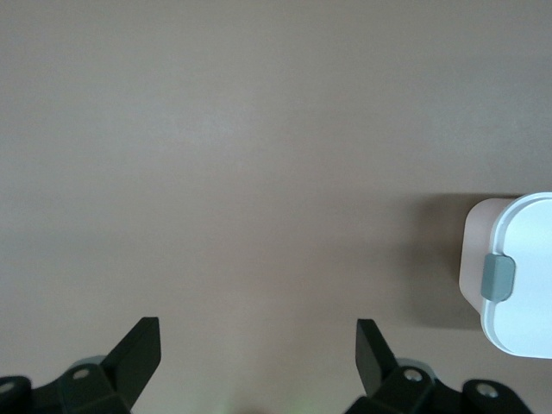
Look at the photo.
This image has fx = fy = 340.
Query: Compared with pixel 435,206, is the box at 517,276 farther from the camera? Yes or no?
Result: no
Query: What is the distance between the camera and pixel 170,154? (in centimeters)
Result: Roughly 61.7 centimeters.
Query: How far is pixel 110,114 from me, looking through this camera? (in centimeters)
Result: 61.3 centimeters from the camera.
